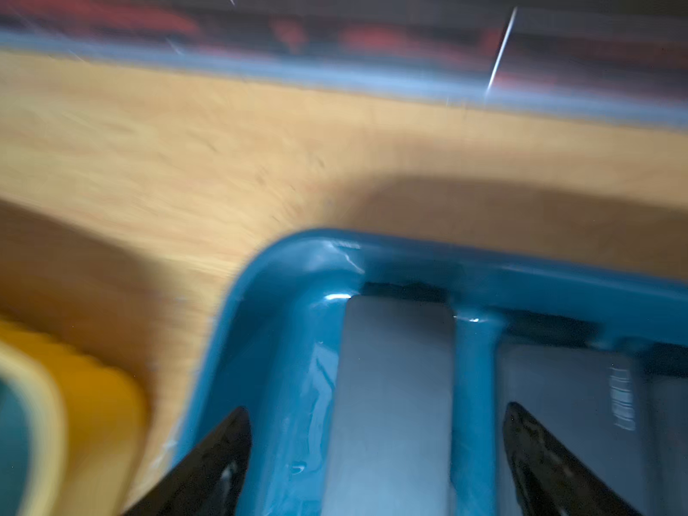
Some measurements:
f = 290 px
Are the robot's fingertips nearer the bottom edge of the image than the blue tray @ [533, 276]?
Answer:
yes
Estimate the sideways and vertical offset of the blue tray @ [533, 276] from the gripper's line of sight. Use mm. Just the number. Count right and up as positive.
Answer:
(72, 19)
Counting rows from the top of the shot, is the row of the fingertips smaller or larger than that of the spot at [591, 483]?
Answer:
smaller
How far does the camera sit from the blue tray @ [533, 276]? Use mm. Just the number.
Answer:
136
